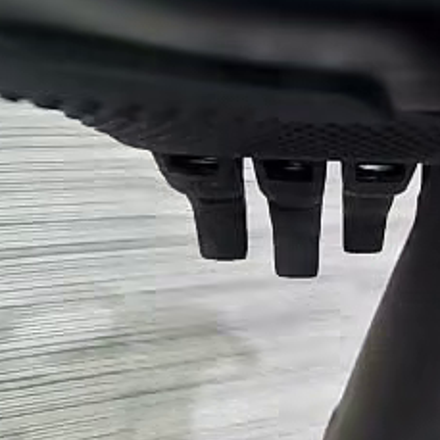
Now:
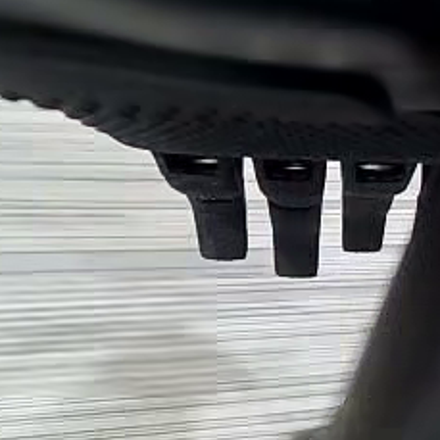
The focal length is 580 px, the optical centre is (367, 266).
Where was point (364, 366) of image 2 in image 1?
on the gripper
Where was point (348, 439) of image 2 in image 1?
on the gripper
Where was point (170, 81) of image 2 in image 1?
on the gripper
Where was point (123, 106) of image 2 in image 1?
on the gripper
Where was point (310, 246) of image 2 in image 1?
on the gripper
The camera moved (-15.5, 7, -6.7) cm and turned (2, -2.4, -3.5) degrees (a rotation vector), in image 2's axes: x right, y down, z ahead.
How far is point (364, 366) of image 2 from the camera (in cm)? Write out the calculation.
Match in image 1: it moves with the camera, so can't triangulate
Depth by eye: about 10.1 cm
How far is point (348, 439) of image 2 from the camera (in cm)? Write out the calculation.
Match in image 1: it moves with the camera, so can't triangulate
Depth by eye: about 10.2 cm
